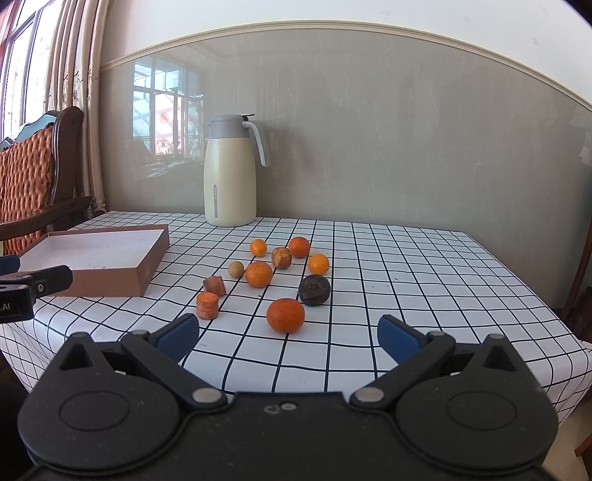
In physical terms, which is narrower: the cream thermos jug or the dark round fruit at 315,288? Format: JSON
Answer: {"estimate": "dark round fruit"}
The orange at 284,314 wider than 3 centimetres? Format: JSON
Answer: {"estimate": true}
With respect to the picture, does the dark round fruit at 315,288 head down or up to reach the cream thermos jug? Format: JSON
Answer: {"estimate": "up"}
